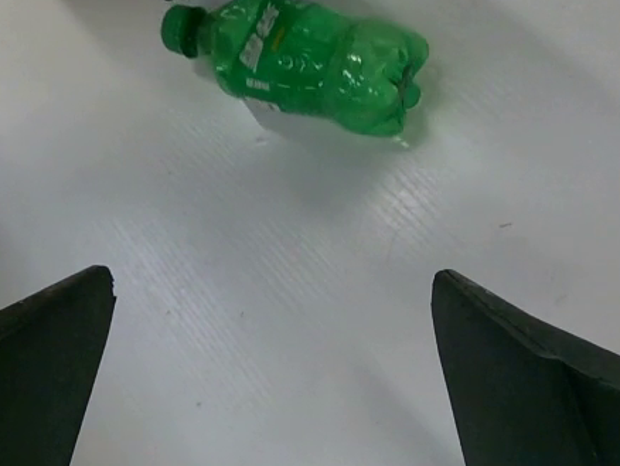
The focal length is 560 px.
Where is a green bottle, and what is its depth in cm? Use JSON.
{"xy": [299, 57], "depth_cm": 29.3}
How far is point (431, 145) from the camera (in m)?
0.318
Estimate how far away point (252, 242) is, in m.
0.345
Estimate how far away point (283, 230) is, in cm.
33.9
